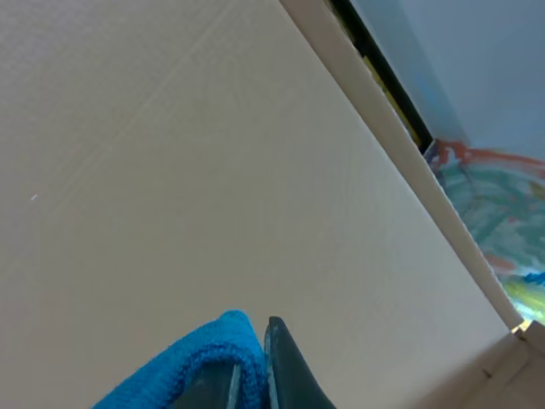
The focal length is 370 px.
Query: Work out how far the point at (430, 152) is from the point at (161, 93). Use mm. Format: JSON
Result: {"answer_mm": 2901}
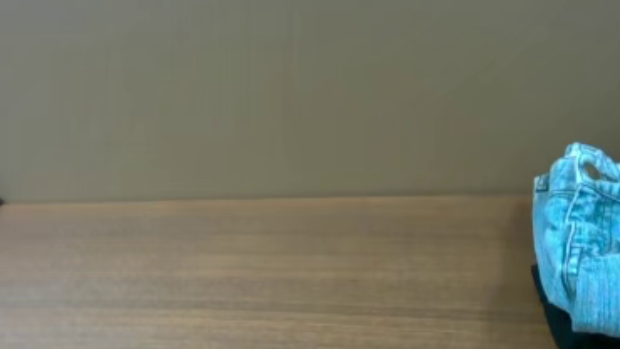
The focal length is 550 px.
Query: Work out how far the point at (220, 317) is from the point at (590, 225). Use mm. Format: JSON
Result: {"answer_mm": 299}
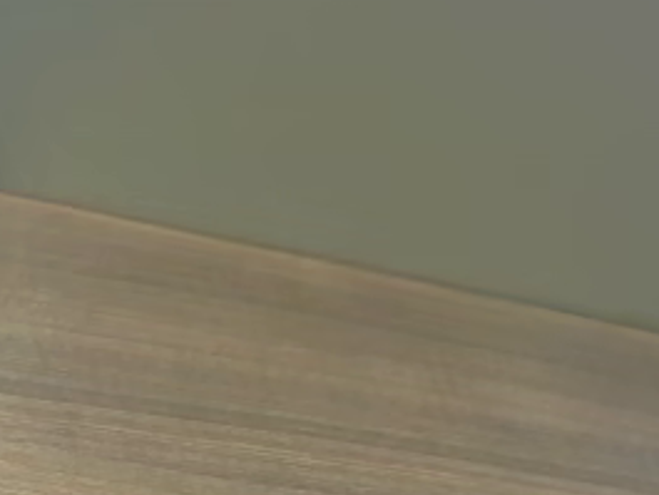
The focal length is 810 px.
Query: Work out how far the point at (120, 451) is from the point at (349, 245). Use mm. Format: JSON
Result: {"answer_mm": 312}
